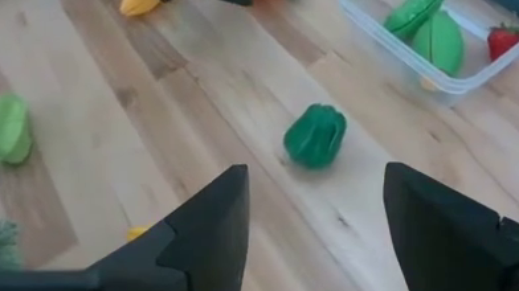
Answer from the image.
Q1. In this wrist-cam shot, is the red strawberry on the left or the right side of the fingers?
A1. Right, as far as I can tell.

Q2. In the approach direction, what's the distance between the fingertips and the red strawberry? I need it in millimeters.
A2. It's 318 mm.

Q3. How far left or right should I steer the arm to line up with the green pea pod @ [438, 39]? I need it in millimeters.
A3. I'd say 137 mm right.

Q4. Measured only along the gripper's pointing direction, how far away from the fingertips is the green pea pod @ [438, 39]? I need it in millimeters.
A4. 296 mm forward.

